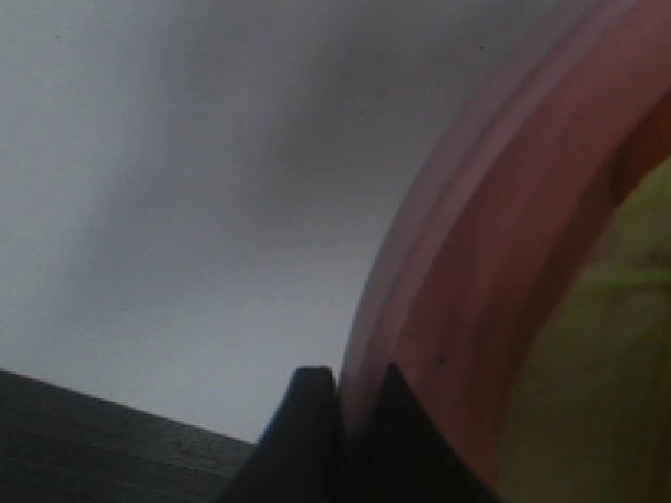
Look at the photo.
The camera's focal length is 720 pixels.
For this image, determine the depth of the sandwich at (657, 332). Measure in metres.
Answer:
0.128
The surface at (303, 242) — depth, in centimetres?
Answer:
23.3
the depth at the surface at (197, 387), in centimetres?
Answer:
24.0
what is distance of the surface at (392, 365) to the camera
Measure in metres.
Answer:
0.112
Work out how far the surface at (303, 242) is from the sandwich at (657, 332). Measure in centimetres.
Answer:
12.6
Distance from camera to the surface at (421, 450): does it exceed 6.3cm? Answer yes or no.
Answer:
Yes
